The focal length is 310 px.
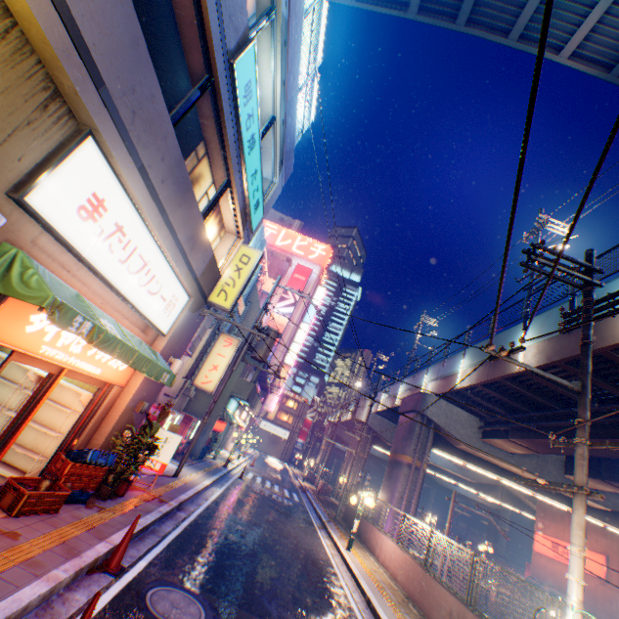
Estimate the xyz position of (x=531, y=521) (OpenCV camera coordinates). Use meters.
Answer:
(41.29, 39.45, 58.12)

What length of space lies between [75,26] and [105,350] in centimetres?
422

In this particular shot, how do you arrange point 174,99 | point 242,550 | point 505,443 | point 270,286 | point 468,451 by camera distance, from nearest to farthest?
point 174,99 → point 242,550 → point 505,443 → point 468,451 → point 270,286

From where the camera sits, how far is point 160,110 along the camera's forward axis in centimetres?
517

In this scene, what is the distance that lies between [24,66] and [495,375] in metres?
17.8

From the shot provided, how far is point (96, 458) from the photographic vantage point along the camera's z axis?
6.63 metres

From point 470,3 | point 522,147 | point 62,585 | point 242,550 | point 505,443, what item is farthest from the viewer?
point 505,443

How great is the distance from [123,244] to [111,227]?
1.60 ft

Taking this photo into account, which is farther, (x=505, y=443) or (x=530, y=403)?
(x=505, y=443)

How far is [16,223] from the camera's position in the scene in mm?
4018

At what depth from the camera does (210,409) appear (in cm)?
1354

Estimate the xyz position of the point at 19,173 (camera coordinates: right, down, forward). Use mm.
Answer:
(-3539, -1658, 3819)

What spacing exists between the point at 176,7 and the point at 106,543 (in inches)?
378

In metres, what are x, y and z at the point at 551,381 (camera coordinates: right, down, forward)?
(10.43, 3.12, 13.50)

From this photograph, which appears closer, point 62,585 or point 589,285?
point 62,585

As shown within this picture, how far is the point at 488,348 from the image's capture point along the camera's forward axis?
6595mm

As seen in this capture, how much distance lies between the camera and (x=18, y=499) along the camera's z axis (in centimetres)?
538

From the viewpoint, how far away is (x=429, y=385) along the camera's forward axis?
2215cm

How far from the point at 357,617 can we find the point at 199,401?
49.8ft

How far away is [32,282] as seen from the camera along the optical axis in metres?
3.80

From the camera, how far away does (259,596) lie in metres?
6.74

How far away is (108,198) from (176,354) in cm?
576

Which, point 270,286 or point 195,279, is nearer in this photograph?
point 195,279
